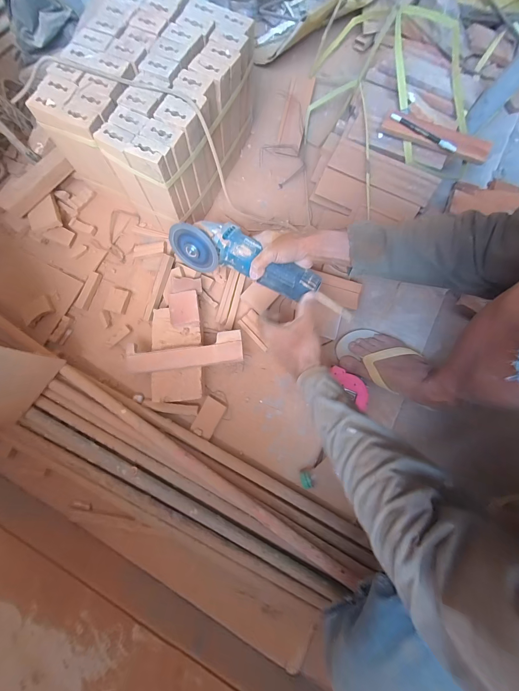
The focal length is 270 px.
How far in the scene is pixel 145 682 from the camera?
0.409 meters

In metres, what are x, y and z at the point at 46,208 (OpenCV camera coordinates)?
(-0.500, -0.324, 0.574)

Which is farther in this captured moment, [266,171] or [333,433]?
[266,171]

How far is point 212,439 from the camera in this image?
588mm

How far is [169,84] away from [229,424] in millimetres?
641

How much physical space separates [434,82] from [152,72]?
0.618 m

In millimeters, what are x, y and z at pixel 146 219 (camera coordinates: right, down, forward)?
(-293, -328, 651)

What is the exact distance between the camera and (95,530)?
1.842 ft

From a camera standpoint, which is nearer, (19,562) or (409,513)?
(409,513)

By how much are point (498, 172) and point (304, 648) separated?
43.24 inches

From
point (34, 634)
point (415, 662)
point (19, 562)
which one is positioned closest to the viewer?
point (415, 662)

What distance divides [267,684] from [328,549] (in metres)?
0.216

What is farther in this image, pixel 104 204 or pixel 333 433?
pixel 104 204

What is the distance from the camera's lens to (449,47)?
0.631m

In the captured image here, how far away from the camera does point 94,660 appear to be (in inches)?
15.61

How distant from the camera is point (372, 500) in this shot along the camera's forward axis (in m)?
0.307

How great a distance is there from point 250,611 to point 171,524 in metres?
0.210

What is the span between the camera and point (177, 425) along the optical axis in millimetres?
564

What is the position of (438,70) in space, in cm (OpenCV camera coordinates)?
(41.0, -64.1, 59.3)

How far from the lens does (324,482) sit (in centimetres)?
56.5

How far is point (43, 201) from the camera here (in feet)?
1.875

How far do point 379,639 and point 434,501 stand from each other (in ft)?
0.525

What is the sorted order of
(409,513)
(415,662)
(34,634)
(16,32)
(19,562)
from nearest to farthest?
1. (409,513)
2. (415,662)
3. (34,634)
4. (19,562)
5. (16,32)
